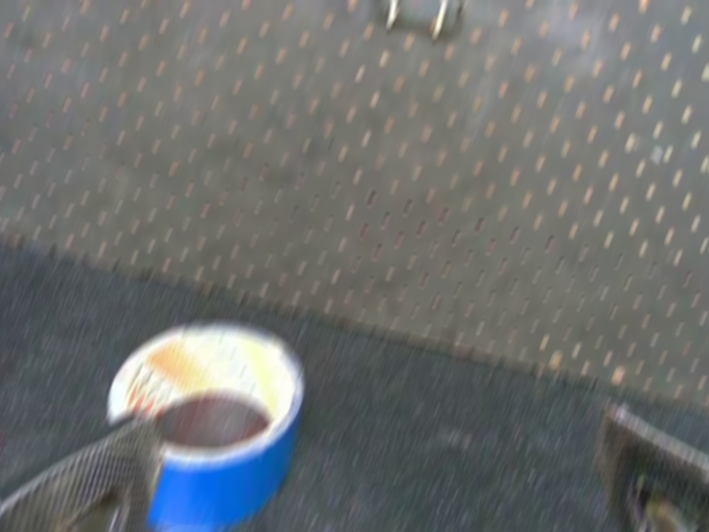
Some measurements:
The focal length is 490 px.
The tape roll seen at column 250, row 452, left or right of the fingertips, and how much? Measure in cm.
left: 5.8 centimetres

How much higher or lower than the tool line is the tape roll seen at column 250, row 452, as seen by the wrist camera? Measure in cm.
down: 9.5 centimetres

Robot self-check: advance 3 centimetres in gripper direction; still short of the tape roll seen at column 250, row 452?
yes

